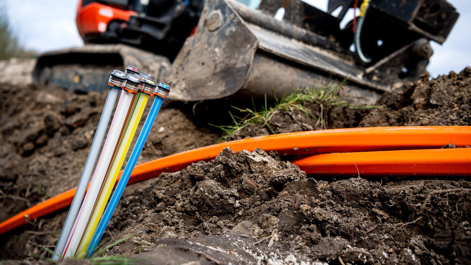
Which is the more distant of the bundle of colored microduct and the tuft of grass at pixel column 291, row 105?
tuft of grass

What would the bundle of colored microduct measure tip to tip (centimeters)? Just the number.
32.0

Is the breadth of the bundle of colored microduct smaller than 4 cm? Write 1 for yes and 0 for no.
0

